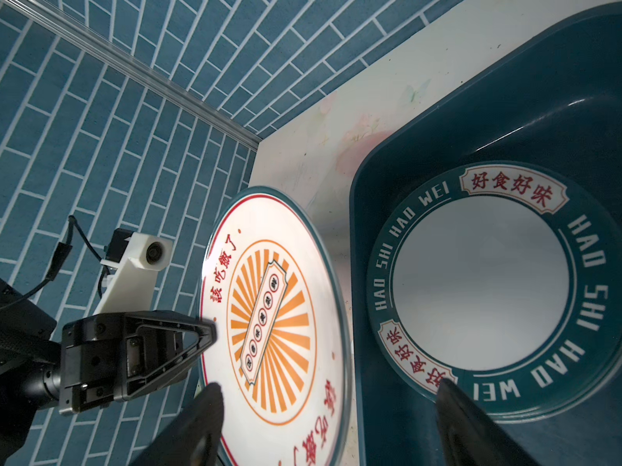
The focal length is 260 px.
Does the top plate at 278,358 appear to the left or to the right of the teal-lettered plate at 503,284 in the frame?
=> left
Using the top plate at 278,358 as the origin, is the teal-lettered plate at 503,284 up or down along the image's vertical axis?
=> up
